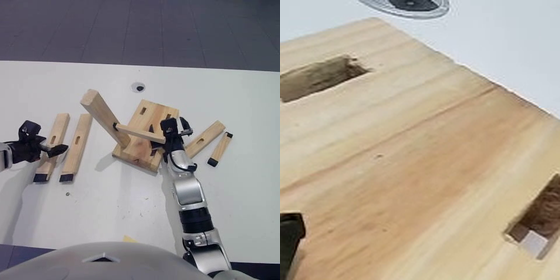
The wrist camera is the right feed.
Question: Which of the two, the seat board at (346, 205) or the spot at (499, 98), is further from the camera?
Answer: The spot at (499, 98), it's more distant.

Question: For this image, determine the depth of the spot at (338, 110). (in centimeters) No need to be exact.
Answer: The spot at (338, 110) sits about 16 centimeters away.

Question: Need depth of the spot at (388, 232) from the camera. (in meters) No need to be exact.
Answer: 0.12 meters or so.

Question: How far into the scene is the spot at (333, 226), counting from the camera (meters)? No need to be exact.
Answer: Somewhere near 0.12 meters.

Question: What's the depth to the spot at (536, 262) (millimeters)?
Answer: The depth is 114 millimeters.

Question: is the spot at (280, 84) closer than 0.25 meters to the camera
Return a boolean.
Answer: True

